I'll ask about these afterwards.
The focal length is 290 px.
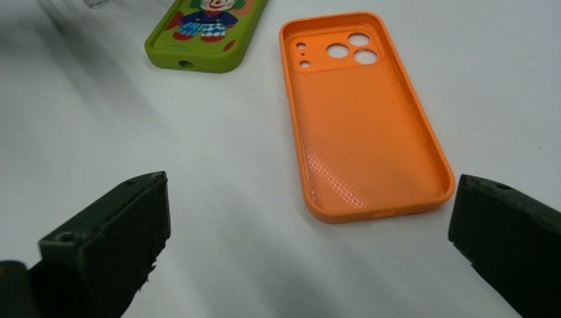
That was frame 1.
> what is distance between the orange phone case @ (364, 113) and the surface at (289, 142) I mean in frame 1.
5.0 cm.
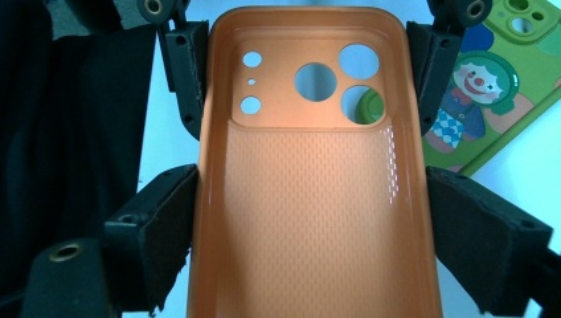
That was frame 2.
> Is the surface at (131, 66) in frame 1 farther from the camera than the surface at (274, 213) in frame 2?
Yes.
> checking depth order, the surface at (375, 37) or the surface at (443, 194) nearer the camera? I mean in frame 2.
The surface at (443, 194).
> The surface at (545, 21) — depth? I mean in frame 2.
18.5 cm.
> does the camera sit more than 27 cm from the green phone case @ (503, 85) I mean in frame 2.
No.
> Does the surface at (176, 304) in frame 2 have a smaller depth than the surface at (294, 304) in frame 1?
No.
